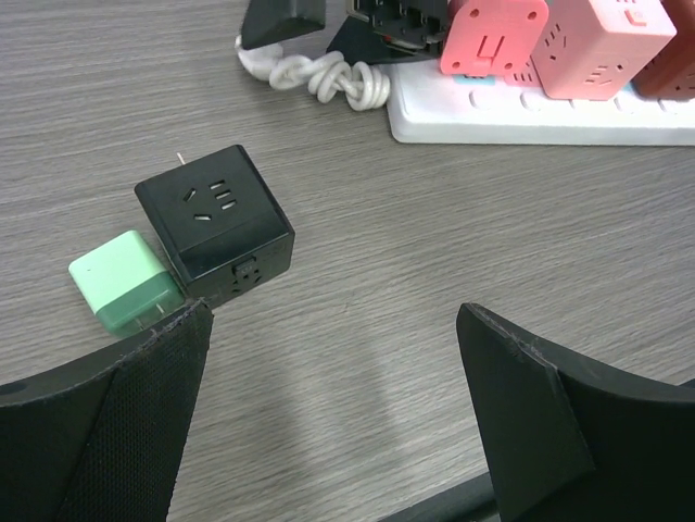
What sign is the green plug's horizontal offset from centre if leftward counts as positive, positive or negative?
positive
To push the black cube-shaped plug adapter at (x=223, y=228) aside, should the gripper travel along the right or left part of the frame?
left
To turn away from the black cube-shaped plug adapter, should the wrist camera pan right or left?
right
